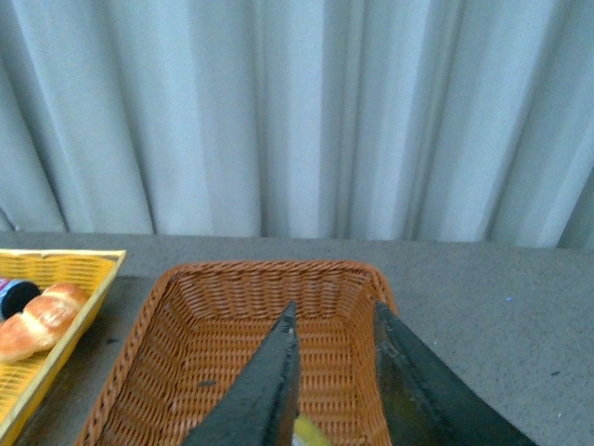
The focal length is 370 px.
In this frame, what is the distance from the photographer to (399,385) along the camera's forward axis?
0.079 m

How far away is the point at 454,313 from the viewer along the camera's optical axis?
0.445 meters

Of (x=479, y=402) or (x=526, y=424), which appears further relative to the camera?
(x=526, y=424)

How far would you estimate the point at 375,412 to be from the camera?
303 millimetres

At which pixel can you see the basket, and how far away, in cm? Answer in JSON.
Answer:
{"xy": [233, 308], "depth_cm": 41.8}

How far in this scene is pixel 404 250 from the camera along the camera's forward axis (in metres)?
0.564

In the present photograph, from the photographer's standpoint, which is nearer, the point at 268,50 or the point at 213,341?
the point at 213,341

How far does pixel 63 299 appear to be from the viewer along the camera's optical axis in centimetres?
38.3

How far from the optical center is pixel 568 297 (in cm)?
46.8

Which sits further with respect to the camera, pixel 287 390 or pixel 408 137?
pixel 408 137

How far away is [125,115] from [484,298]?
537mm

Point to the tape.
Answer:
[306, 432]

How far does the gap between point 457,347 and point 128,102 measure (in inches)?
20.39

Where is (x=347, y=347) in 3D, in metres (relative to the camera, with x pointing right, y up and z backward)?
(0.052, -0.124, -0.381)

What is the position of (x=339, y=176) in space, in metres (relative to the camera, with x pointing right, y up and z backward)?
(0.063, 0.078, -0.564)

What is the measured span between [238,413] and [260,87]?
491mm

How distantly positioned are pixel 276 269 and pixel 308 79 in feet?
0.806

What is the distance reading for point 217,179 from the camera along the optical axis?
20.99 inches

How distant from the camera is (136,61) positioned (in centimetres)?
47.2
